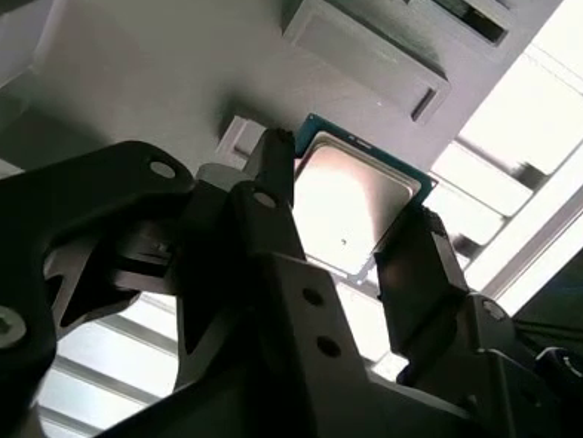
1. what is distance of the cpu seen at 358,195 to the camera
Approx. 0.148 m.
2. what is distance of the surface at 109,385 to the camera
Approx. 0.303 m.
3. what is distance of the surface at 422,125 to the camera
Approx. 0.217 m.
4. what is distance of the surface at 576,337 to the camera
Approx. 1.298 m.
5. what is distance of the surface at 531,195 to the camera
Approx. 0.240 m.
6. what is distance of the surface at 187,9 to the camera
Approx. 0.200 m.
